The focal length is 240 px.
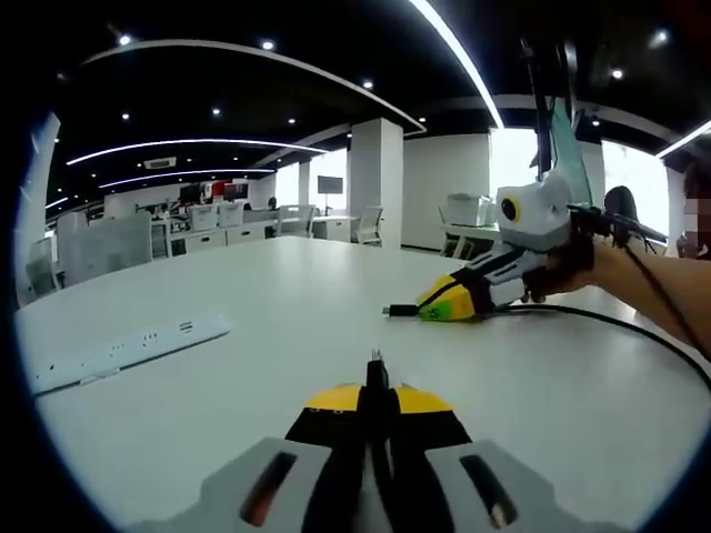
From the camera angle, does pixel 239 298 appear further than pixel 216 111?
No

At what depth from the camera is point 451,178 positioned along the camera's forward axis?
4301 millimetres

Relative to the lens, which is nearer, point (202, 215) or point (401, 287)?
point (401, 287)

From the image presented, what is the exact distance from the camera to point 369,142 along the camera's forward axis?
12.015 ft

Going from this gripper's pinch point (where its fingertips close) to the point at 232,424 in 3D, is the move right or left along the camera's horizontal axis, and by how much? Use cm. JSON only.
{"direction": "left", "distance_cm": 7.1}

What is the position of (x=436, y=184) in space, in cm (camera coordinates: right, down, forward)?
(129.6, -185.5, 455.4)

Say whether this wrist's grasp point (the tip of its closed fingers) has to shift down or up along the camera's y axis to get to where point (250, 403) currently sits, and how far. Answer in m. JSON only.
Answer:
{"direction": "down", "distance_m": 0.023}

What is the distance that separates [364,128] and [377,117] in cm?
43.2

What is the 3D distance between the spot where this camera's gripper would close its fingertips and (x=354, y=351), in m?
0.044

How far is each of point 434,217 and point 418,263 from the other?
180.98 inches

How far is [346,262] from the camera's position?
0.451 meters

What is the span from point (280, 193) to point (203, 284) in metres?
6.549

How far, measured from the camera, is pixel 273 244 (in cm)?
67.5

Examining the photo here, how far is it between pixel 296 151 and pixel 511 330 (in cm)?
659.7

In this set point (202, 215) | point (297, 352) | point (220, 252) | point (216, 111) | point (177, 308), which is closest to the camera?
point (297, 352)

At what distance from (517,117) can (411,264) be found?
4375mm

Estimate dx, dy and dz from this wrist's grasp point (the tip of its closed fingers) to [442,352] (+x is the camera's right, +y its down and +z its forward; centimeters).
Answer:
(5.4, 0.9, 4.0)

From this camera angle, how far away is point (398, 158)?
3939 millimetres

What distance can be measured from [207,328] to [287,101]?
4213 millimetres

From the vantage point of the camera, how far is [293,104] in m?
3.086

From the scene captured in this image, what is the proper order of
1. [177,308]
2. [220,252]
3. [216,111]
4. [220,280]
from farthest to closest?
[216,111], [220,252], [220,280], [177,308]

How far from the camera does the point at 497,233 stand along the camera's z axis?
1.571 m

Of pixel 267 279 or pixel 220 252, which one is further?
pixel 220 252

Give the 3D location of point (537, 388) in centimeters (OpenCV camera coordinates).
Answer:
(10.6, 7.5, 11.2)

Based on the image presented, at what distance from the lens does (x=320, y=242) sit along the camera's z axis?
0.709 metres

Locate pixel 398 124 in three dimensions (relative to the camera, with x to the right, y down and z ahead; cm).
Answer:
(46.3, -284.4, 383.3)

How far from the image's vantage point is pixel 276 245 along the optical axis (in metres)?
0.658
